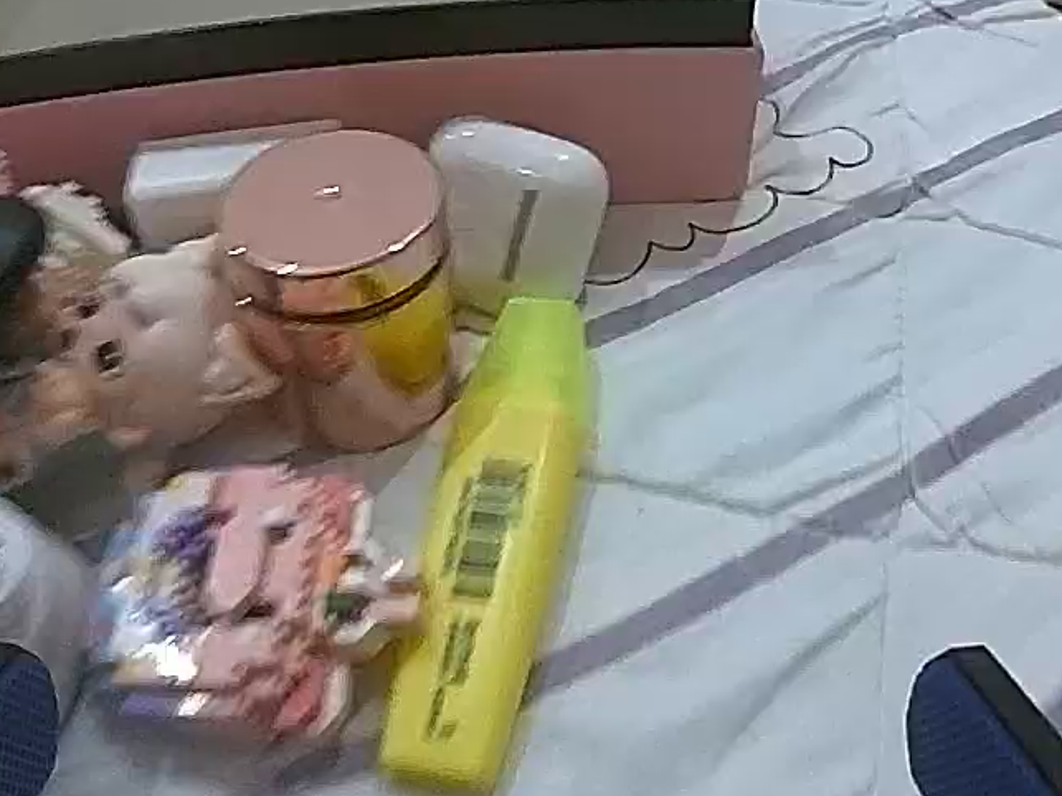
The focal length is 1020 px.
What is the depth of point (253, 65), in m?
0.224
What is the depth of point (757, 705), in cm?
17.1
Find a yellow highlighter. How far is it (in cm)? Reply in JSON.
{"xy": [517, 423], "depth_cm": 19.9}
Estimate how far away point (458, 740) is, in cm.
16.4
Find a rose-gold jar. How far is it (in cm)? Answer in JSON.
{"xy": [334, 238], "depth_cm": 18.7}
